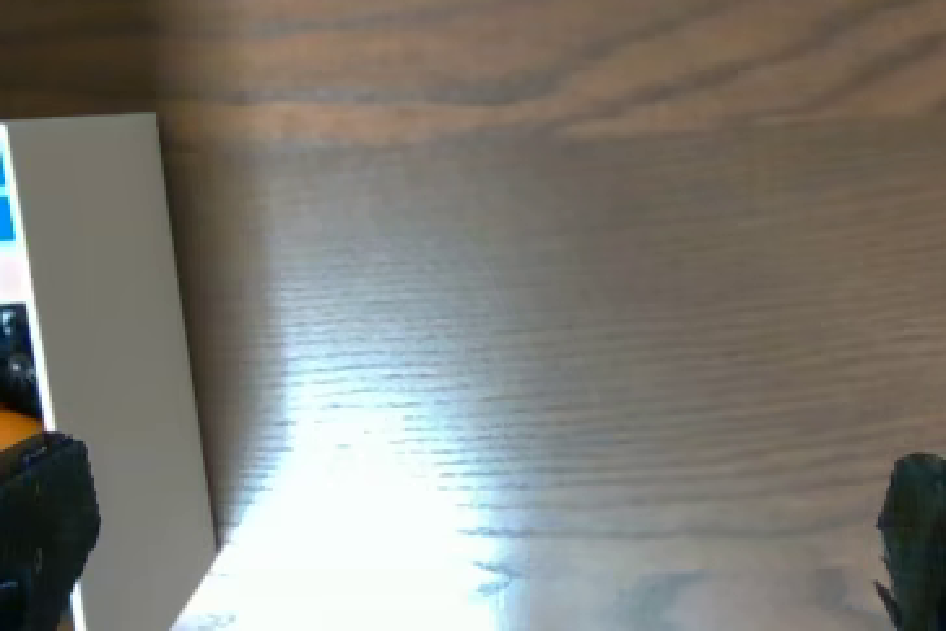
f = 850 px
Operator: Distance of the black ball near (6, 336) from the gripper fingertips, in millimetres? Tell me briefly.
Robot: Distance is 278 mm.
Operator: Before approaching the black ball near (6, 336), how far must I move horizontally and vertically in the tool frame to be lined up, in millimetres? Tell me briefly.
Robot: Go 177 mm to the left and 103 mm down.
